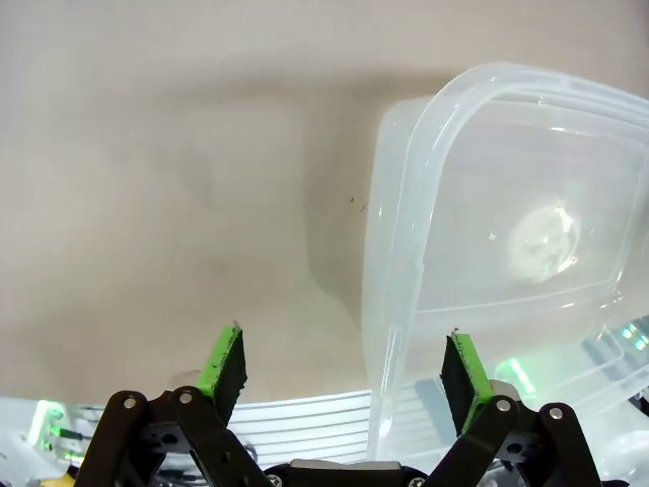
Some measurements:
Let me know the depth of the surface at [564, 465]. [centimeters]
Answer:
6.6
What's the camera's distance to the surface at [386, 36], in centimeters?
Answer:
16.7
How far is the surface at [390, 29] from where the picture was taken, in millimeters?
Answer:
165
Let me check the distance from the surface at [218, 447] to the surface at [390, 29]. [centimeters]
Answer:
19.4
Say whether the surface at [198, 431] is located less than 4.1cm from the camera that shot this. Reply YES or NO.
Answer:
NO
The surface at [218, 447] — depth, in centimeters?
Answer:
7.8
